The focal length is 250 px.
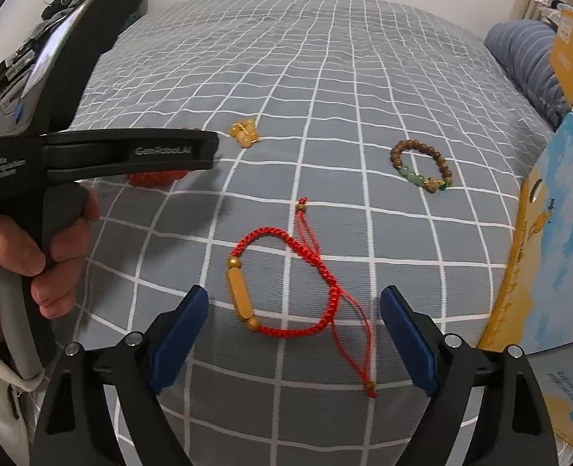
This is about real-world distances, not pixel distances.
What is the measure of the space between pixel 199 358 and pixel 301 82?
30.7 centimetres

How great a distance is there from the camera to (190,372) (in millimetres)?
113

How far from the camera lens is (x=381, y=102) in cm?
24.6

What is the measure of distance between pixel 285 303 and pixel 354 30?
664 millimetres

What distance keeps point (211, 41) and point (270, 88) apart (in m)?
0.33

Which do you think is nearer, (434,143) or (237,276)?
(237,276)

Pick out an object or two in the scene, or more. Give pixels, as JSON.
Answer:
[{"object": "red cord bracelet", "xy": [286, 284]}, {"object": "printed card box", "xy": [562, 244]}, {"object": "brown-and-green bead bracelet", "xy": [420, 164]}]

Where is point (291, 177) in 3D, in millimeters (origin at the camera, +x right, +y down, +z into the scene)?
(3, -40, 173)

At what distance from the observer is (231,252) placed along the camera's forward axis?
5.63 inches

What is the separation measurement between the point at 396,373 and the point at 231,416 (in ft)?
0.30

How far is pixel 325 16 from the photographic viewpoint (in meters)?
0.51

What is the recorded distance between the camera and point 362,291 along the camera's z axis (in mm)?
130

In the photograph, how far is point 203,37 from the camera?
1.423 ft

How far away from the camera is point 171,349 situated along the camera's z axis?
2.81 inches

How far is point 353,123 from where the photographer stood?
0.21 meters

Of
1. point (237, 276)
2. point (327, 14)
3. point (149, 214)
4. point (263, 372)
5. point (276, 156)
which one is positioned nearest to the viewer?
point (263, 372)

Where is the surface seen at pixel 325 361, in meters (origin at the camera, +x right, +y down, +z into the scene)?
(0.020, 0.066, 0.114)
